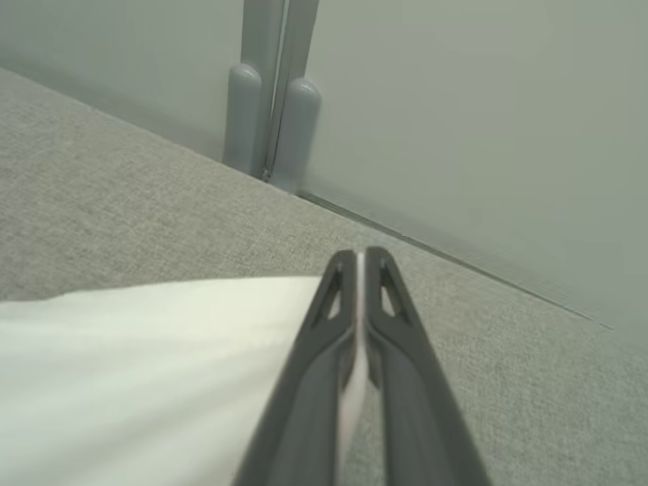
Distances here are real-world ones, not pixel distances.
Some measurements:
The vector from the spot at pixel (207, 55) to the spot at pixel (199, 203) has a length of 338 mm.
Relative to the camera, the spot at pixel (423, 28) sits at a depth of 395 mm.
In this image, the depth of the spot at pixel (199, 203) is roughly 216 mm.
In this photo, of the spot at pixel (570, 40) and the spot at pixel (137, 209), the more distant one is the spot at pixel (570, 40).
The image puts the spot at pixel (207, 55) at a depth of 487 mm.
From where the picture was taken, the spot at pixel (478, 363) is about 190 mm away.
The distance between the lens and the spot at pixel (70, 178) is 204 mm.
